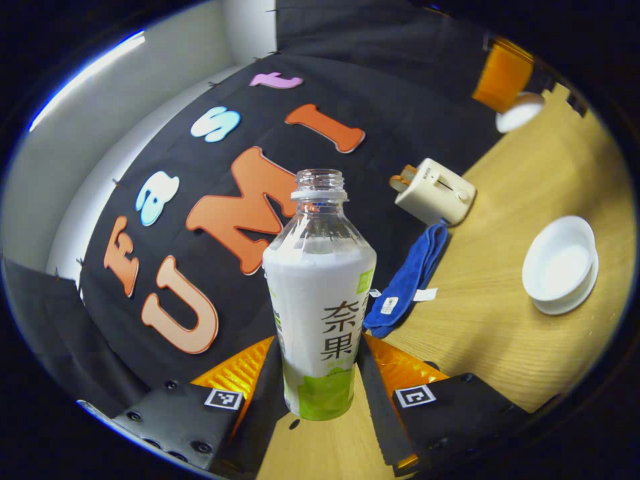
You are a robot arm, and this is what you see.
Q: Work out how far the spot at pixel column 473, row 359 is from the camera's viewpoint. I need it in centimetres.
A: 14.8 cm.
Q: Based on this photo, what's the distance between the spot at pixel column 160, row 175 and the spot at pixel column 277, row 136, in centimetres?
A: 52.3 cm.
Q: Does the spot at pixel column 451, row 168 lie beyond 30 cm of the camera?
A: Yes.
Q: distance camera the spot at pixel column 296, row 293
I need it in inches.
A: 3.5 in.
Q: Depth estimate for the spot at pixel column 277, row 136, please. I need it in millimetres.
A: 672 mm.
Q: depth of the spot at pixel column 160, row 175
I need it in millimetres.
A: 668 mm.
